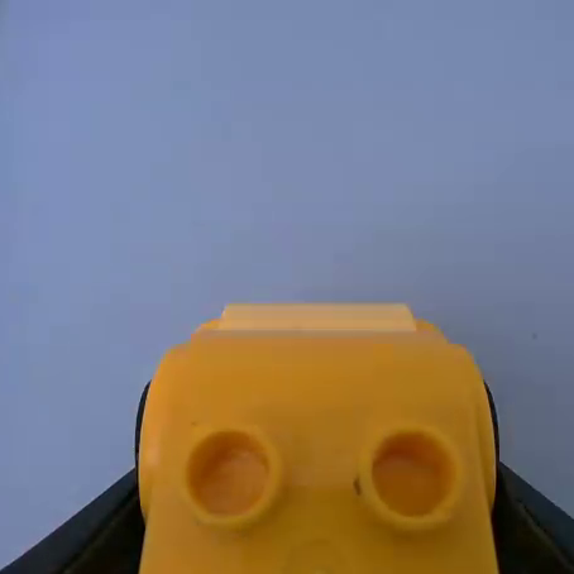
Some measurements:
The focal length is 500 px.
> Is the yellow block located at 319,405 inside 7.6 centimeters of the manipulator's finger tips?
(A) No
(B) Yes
B
